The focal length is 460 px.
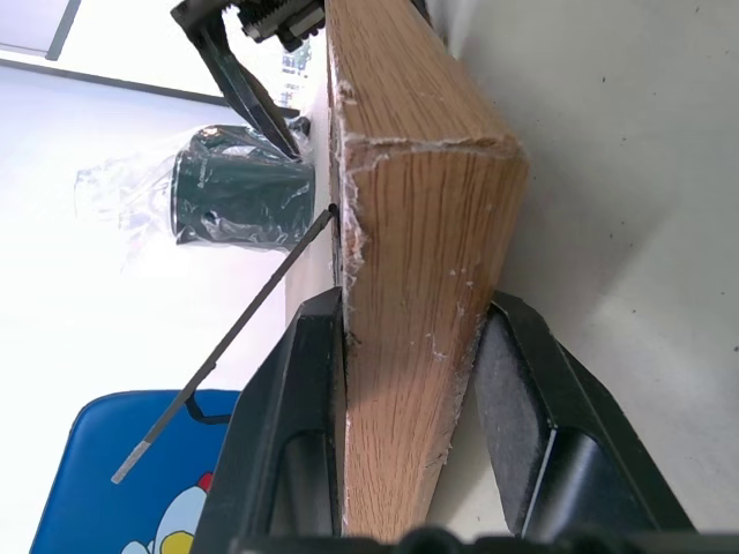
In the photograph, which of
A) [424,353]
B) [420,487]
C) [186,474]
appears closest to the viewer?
[424,353]

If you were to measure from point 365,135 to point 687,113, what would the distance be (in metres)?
0.058

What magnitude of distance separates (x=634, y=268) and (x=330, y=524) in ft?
0.229

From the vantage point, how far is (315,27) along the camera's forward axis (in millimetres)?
200

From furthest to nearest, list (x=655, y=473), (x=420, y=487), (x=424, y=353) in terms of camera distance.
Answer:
(x=420, y=487)
(x=424, y=353)
(x=655, y=473)

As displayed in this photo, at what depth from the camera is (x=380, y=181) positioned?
6.5 centimetres

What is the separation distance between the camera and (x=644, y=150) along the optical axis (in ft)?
0.280

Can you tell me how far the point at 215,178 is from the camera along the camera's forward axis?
0.423 m

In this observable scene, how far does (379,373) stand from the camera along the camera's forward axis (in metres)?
0.089

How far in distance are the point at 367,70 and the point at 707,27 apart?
2.29 inches

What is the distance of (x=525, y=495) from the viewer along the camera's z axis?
0.231ft

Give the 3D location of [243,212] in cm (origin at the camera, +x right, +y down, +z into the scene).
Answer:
(-12.0, -6.3, 43.2)

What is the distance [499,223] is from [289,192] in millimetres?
379

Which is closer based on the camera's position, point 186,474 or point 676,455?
point 676,455

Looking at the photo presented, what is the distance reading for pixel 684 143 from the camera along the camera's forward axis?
7.8 cm

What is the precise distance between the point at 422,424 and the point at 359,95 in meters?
0.075

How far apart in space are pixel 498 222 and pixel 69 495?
35.4 centimetres

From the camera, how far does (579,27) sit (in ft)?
0.347

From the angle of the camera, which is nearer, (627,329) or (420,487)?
(627,329)

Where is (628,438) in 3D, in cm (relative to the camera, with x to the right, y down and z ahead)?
(3.9, 2.4, 6.9)

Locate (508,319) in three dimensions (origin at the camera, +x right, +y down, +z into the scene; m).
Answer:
(0.025, 0.007, 0.083)

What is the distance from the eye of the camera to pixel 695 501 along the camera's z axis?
0.237ft

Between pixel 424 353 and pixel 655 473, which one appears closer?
pixel 655 473
